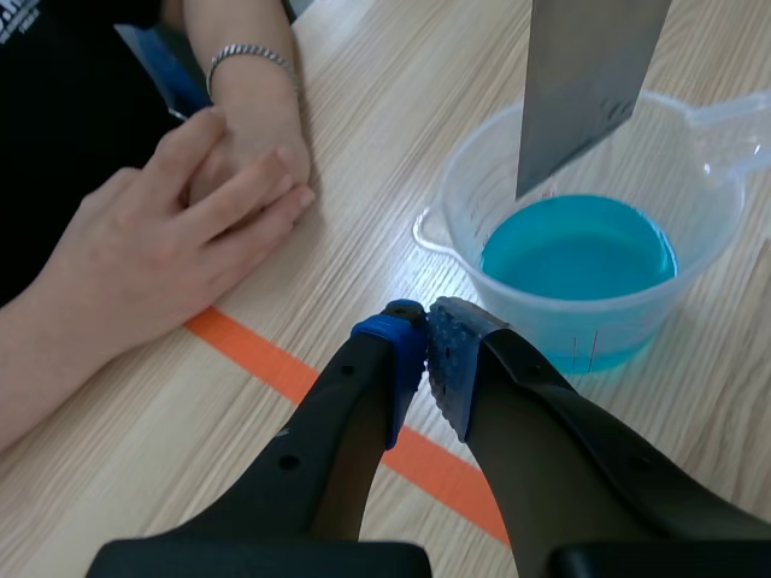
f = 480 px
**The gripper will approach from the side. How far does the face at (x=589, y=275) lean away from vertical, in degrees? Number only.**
80

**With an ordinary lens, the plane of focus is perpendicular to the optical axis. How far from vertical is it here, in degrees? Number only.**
55

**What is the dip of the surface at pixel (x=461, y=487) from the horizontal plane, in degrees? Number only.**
1

